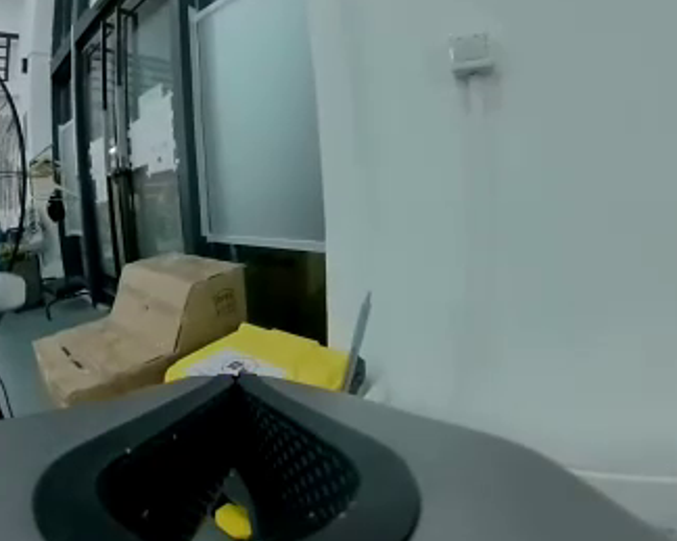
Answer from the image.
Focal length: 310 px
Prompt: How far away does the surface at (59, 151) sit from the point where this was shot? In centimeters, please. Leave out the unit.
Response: 240.0

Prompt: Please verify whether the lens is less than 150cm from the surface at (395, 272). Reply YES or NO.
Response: YES

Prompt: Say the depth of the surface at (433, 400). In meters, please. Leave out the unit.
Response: 0.778

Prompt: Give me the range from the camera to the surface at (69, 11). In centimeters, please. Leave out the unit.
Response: 196.4

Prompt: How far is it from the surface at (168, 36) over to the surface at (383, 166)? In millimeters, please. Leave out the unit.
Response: 1678

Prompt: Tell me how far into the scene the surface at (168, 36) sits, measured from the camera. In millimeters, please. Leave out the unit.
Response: 1367

